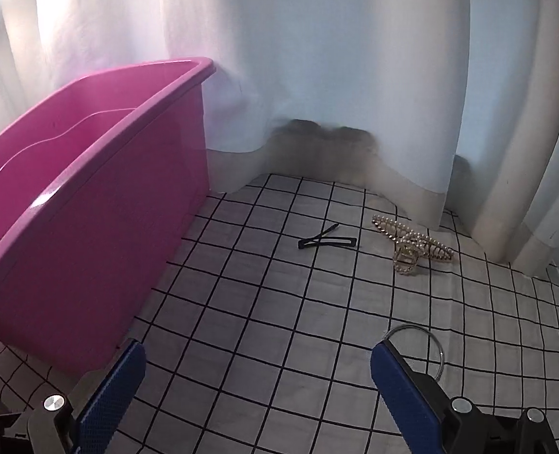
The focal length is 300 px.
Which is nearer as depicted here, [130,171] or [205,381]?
[130,171]

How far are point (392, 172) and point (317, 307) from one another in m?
0.195

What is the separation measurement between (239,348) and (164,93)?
0.243m

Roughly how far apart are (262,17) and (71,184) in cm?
25.5

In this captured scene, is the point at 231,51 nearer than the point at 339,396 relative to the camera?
No

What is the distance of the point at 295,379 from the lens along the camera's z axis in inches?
9.73

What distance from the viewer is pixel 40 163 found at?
29.6 centimetres

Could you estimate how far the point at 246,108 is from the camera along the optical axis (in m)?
0.326

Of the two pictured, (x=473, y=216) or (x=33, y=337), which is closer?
(x=33, y=337)

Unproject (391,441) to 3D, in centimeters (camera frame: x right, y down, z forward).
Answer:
(10.7, 18.8, 20.3)

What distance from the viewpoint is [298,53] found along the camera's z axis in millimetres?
319

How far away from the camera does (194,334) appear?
27.5 centimetres

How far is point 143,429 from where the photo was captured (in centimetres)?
20.4

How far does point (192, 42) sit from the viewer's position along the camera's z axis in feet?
0.907

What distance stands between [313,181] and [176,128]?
22.3 centimetres

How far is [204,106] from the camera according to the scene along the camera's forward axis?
329mm

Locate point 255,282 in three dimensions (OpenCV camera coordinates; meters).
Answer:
(-0.026, 0.060, 0.318)
